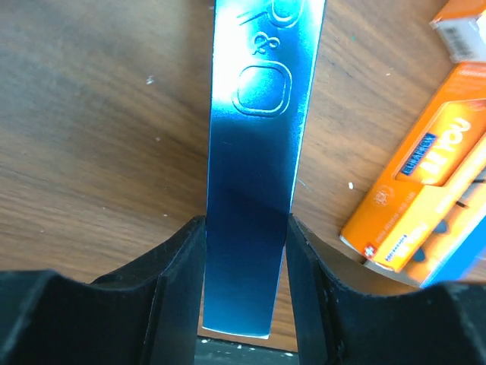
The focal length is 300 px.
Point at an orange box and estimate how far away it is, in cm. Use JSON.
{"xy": [439, 159], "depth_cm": 19.7}
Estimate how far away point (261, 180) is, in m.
0.13
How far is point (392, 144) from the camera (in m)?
0.21
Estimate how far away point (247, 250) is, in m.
0.15
